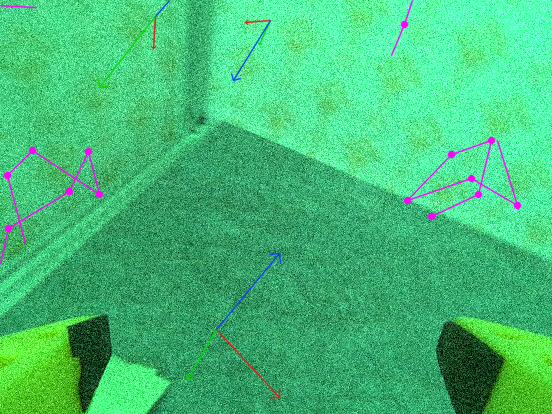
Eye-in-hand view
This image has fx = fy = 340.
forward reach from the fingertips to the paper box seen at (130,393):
106 millimeters
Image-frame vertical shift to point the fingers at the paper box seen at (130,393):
down
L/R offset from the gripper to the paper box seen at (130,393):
left by 116 millimeters
